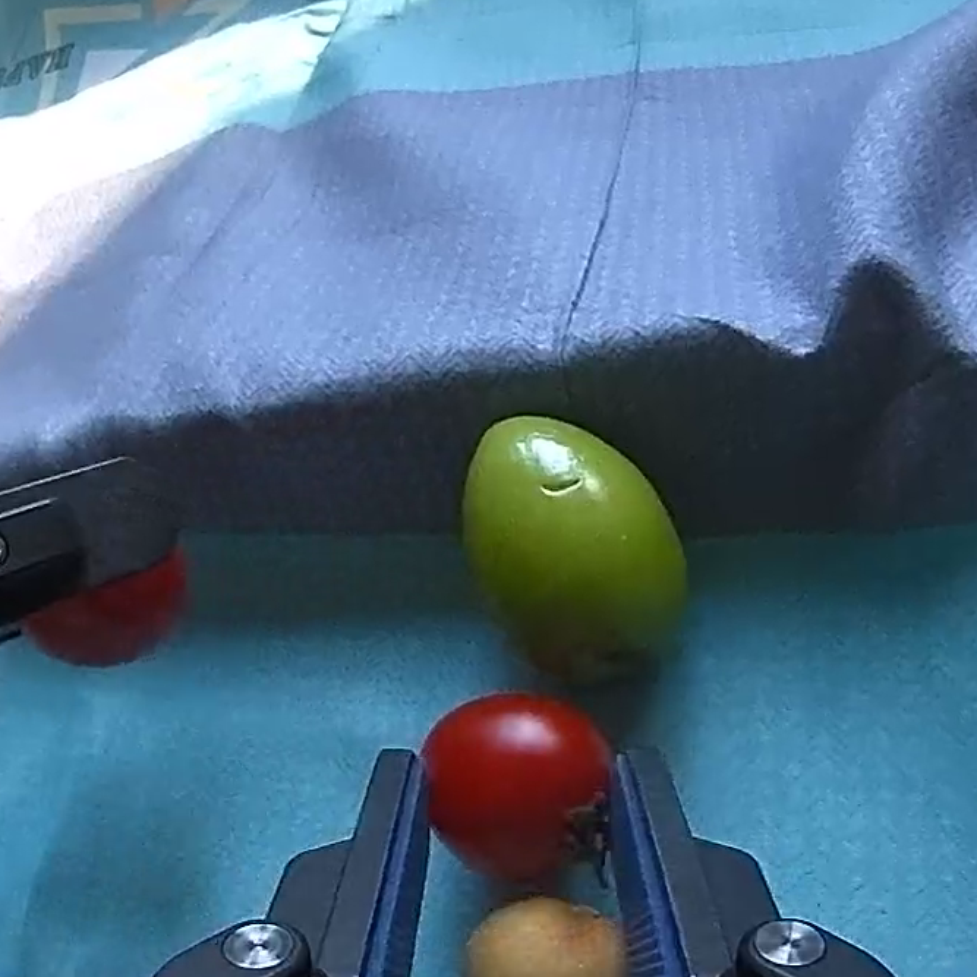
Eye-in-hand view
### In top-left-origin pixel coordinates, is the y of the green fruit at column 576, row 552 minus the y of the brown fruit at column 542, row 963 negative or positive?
negative

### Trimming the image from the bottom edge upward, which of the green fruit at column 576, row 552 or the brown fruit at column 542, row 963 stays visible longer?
the green fruit

